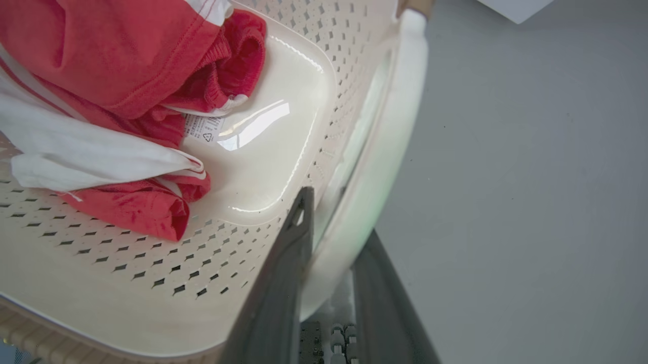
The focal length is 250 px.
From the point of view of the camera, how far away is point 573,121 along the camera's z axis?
0.418 m

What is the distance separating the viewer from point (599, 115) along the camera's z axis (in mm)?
431

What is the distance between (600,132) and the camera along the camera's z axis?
429mm

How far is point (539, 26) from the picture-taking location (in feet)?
1.388

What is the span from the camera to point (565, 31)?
424mm

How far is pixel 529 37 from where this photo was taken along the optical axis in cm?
42.3

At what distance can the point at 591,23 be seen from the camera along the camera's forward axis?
1.386 feet

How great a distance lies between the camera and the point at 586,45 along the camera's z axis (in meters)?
0.425

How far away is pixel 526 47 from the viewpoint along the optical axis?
41.9 centimetres
